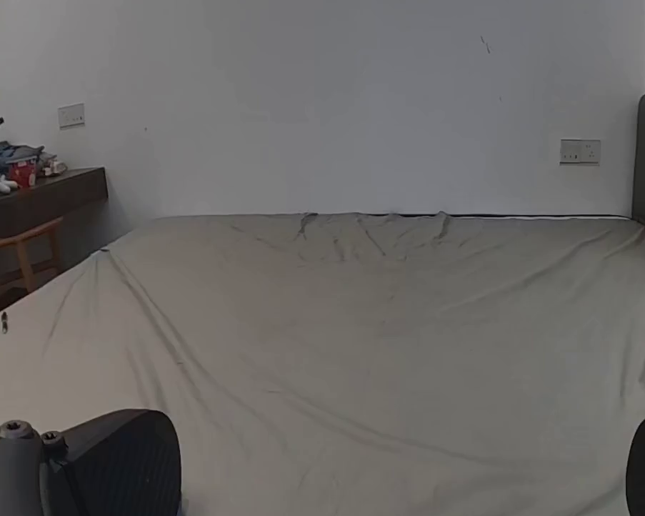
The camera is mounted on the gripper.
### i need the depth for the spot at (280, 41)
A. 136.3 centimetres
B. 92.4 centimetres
A. 136.3 centimetres

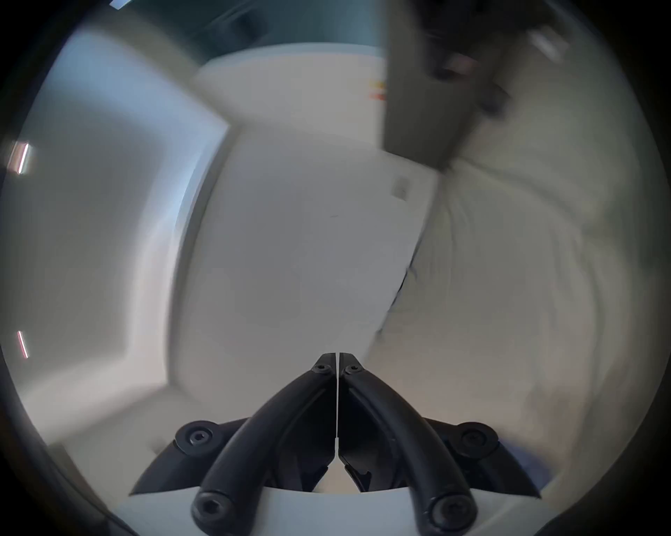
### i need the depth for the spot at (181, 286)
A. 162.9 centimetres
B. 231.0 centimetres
A. 162.9 centimetres

